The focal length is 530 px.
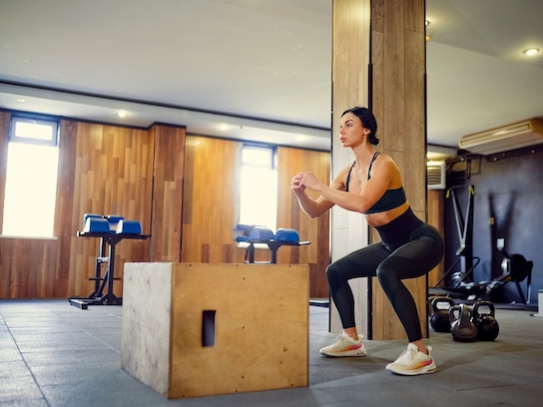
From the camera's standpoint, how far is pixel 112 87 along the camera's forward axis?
7677 mm

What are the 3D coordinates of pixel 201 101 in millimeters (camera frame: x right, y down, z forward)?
(-1097, -1596, 8260)

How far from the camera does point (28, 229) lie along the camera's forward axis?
833 centimetres

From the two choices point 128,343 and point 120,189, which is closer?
point 128,343

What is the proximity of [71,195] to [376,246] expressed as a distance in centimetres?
685

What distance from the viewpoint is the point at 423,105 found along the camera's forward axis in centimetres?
407

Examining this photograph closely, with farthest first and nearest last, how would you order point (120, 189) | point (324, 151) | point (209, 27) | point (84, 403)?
point (324, 151) > point (120, 189) > point (209, 27) > point (84, 403)

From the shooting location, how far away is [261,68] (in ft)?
22.5

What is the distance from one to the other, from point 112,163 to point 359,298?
6.22 metres

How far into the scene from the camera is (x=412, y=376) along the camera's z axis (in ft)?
7.65

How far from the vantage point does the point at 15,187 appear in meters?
8.33

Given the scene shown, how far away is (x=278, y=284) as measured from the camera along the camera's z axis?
83.3 inches

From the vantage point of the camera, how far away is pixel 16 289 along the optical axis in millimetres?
8079

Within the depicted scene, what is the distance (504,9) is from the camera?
5066mm

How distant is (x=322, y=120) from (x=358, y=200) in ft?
22.5

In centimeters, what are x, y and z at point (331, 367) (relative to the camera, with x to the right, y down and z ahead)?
(29, 79, 253)

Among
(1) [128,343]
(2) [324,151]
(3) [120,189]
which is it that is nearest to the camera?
(1) [128,343]

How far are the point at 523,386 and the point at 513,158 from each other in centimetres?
865

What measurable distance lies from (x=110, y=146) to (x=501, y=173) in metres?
7.27

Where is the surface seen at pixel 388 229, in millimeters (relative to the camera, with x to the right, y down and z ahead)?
(595, 134, 2667)

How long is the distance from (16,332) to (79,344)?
0.82 metres

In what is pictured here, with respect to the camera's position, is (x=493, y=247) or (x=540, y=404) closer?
(x=540, y=404)

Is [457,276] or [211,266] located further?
[457,276]
